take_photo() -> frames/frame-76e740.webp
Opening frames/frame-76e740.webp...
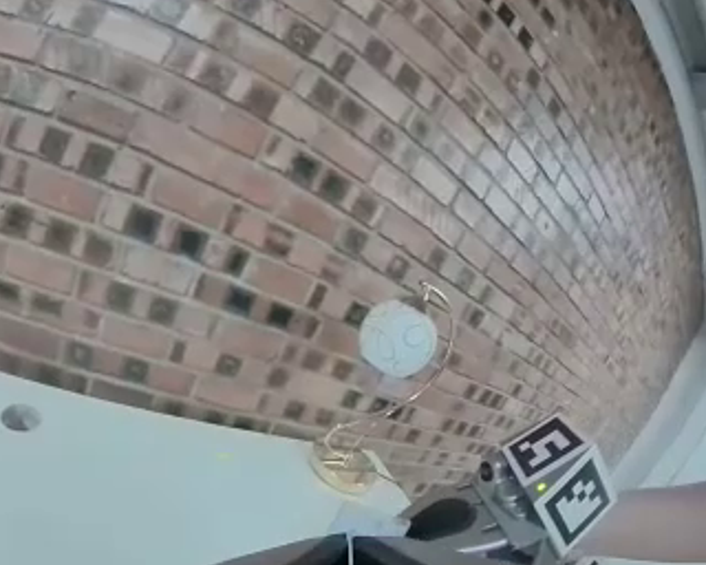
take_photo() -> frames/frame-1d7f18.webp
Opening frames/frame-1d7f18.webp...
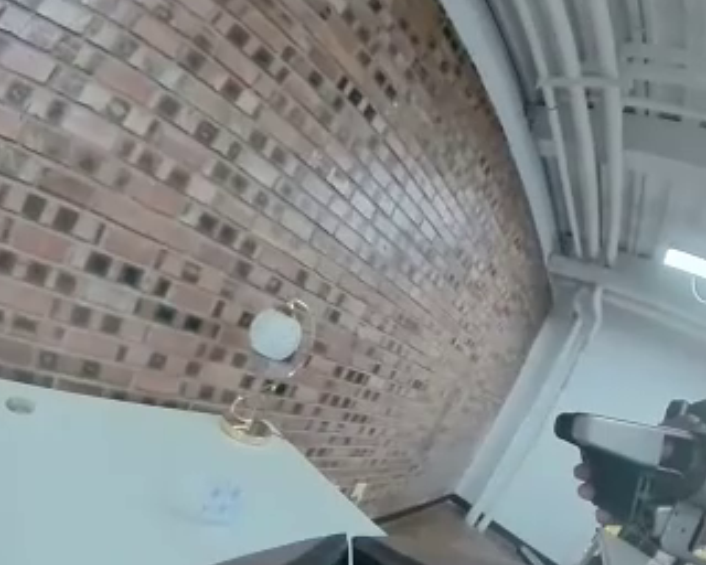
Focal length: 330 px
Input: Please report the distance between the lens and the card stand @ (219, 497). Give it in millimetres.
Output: 445 mm
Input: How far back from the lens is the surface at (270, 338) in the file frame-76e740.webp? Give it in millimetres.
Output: 596 mm
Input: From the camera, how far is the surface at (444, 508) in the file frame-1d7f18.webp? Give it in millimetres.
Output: 2679 mm
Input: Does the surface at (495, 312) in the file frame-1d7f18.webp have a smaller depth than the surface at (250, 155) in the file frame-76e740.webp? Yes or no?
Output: no
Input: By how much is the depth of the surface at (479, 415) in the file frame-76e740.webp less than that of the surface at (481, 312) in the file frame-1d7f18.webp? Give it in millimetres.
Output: 1064 mm
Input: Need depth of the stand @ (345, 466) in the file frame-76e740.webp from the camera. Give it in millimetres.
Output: 586 mm
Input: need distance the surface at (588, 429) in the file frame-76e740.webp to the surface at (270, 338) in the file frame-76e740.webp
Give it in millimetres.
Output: 1799 mm
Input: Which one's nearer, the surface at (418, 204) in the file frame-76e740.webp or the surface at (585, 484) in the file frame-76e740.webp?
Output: the surface at (585, 484) in the file frame-76e740.webp
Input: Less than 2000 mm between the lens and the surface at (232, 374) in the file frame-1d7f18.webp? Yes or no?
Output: yes
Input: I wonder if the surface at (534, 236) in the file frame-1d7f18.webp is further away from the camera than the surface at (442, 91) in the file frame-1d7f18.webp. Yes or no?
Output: yes
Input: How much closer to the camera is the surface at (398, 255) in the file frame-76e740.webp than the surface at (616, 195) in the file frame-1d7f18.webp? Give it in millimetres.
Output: 1102 mm
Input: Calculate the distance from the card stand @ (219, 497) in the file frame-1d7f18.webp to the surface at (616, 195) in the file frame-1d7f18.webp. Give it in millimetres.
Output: 2433 mm
